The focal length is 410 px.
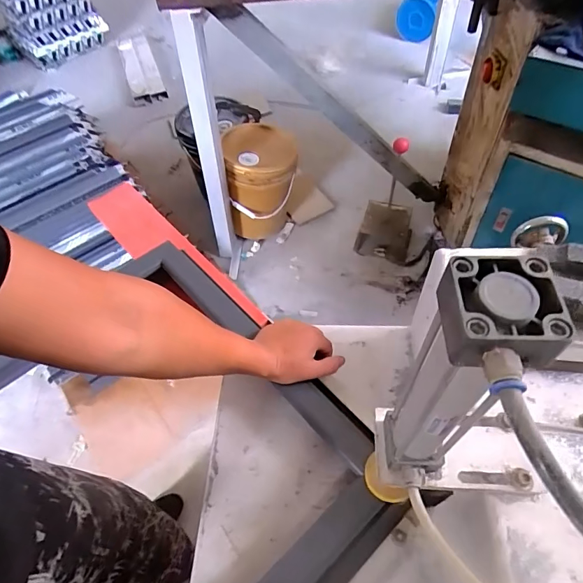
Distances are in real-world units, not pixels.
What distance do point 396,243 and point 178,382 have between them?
96.7cm

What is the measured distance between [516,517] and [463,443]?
68 millimetres

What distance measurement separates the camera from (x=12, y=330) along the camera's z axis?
0.880 ft

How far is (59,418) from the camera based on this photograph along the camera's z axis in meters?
1.424

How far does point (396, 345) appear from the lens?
26.14 inches

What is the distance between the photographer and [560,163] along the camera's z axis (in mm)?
970

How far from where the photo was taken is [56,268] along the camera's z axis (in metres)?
0.287

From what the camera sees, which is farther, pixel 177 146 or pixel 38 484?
pixel 177 146

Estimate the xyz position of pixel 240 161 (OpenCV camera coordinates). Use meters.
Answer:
(-0.192, -0.495, 1.569)

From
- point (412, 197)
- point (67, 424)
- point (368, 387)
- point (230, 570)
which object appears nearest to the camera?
point (230, 570)

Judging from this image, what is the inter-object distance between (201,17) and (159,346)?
42.28 inches

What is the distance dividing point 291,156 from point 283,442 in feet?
4.330

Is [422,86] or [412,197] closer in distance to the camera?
[412,197]

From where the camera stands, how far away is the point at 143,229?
890mm

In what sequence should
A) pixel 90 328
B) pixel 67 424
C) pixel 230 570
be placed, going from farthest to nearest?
pixel 67 424, pixel 230 570, pixel 90 328

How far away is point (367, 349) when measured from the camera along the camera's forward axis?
0.668 m

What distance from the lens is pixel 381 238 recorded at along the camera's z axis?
1.637 m

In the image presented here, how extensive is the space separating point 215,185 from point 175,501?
1.080 metres

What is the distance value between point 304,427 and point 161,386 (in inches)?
38.23

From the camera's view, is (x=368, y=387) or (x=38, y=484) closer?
(x=38, y=484)

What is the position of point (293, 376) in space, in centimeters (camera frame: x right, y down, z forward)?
(0.3, 11.3, 54.9)

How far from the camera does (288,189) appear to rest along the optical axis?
1.594 metres

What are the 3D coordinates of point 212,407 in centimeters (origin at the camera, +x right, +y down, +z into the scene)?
(-26.6, 39.4, 140.0)
